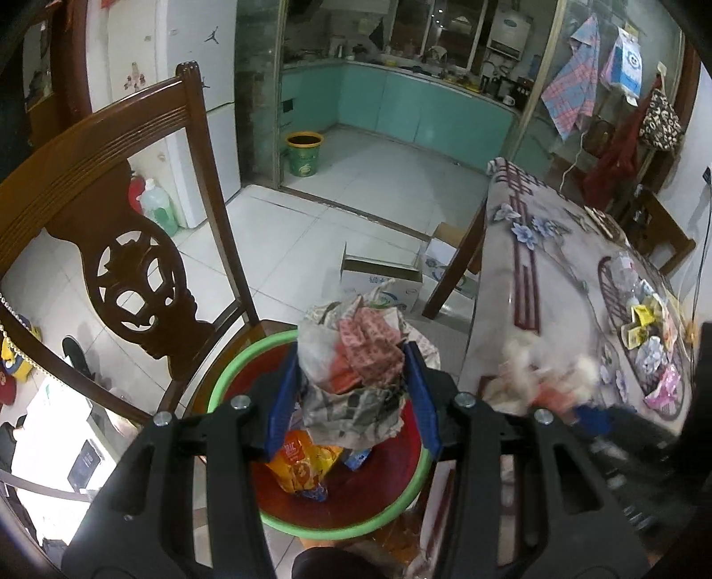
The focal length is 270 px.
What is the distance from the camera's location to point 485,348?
0.889 feet

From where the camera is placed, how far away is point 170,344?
381 millimetres

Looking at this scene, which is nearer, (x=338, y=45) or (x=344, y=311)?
(x=344, y=311)

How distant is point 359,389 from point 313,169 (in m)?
1.921

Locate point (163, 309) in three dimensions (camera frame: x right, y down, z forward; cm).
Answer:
(-30.0, 4.7, 35.3)

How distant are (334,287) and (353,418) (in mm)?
1117

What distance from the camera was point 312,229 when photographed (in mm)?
1458

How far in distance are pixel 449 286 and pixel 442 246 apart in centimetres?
27.4

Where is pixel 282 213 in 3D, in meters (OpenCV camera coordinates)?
(-0.416, -0.383, 1.515)

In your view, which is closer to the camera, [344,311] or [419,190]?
[344,311]

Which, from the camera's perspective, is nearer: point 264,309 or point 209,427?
point 209,427

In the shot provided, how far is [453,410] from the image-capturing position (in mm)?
75

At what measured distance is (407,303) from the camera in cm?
112.9

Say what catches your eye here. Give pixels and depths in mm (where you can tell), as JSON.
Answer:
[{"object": "yellow-green bucket", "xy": [305, 153], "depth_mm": 1672}, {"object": "open cardboard box", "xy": [382, 280]}, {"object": "table", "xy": [547, 285], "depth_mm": 336}, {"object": "orange snack bag", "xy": [302, 467], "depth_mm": 322}]

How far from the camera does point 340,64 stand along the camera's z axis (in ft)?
6.346

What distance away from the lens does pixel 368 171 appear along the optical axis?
197.6 cm

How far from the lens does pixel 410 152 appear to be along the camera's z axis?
234.6cm

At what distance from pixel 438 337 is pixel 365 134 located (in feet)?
7.230
